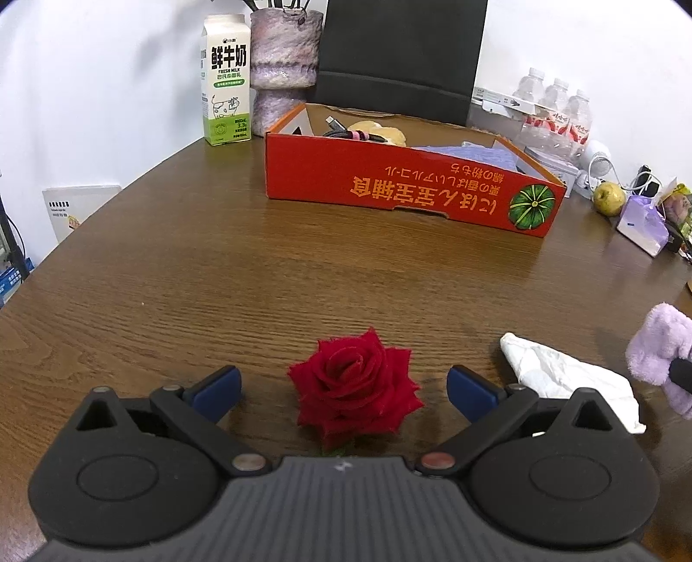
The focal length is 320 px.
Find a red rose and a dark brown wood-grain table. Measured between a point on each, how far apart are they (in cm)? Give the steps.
Red rose: at (354, 387), depth ≈ 12.8 cm
Dark brown wood-grain table: at (216, 268), depth ≈ 22.9 cm
Difference in the image plane ≈ 11.5 cm
Depth difference = 22.9 - 12.8 = 10.1 cm
Straight-line distance = sqrt(difference in the image plane^2 + depth difference^2) = sqrt(11.5^2 + 10.1^2) = 15.3 cm
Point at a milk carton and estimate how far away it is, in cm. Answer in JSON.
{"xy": [225, 82], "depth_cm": 41.3}
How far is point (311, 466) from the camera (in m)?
0.058
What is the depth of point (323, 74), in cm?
44.0
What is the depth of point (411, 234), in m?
0.292
